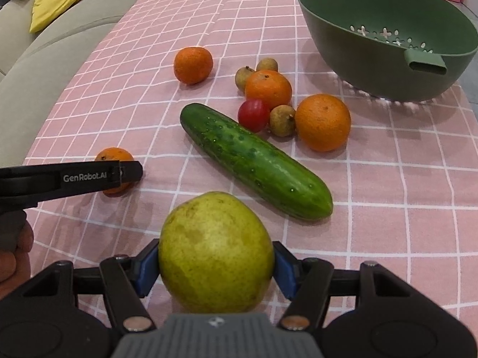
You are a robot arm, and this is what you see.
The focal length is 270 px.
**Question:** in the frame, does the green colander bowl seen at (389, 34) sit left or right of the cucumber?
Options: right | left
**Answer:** right

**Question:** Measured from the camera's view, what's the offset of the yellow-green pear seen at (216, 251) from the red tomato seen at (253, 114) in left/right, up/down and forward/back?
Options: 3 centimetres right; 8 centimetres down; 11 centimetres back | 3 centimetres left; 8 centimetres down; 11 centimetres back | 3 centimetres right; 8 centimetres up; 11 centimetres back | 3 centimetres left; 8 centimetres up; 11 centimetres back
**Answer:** 3 centimetres left; 8 centimetres down; 11 centimetres back

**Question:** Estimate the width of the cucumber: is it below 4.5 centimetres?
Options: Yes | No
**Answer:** Yes

